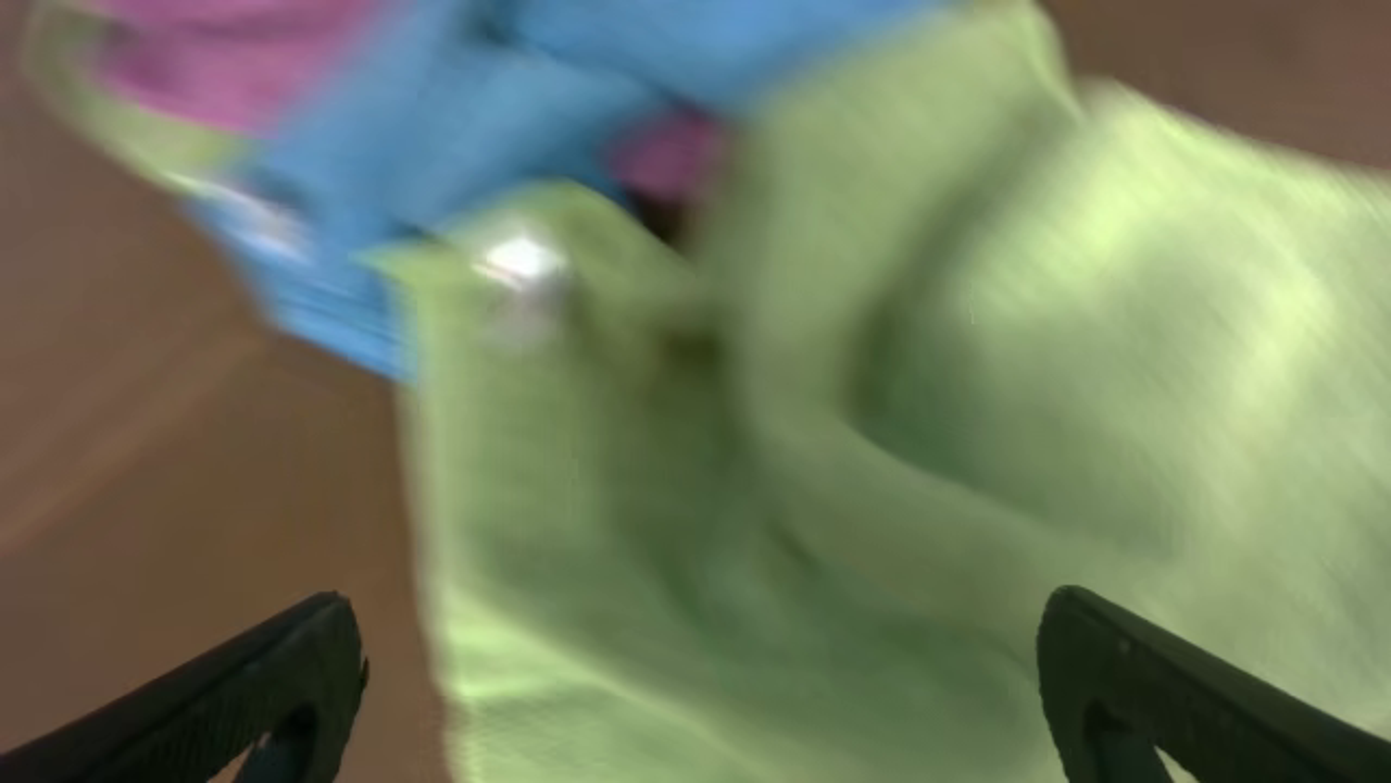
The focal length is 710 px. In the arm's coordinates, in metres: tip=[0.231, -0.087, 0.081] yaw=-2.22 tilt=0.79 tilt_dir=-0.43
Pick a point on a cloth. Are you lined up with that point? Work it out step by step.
Cloth: at (992, 377)
Spot straight below the gripper: (767, 644)
Gap right in the picture ≈ 0.062 m
Gap up in the picture ≈ 0.066 m
Picture right, in the arm's axes = (cos(yaw), sin(yaw)) = (cos(-2.22), sin(-2.22)) = (-0.605, -0.797)
Picture up, in the arm's axes = (-sin(yaw), cos(yaw)) = (0.797, -0.605)
Move = gap right × picture right + gap up × picture up = 0.062 × (-0.605, -0.797) + 0.066 × (0.797, -0.605) = (0.015, -0.089) m
New position = tip + move = (0.231, -0.087) + (0.015, -0.089) = (0.246, -0.176) m
Length of the move = √(0.015² + (-0.089)²) = 0.090 m
Lined up (within 0.02 m)? 0.090 ≥ 0.02, so no
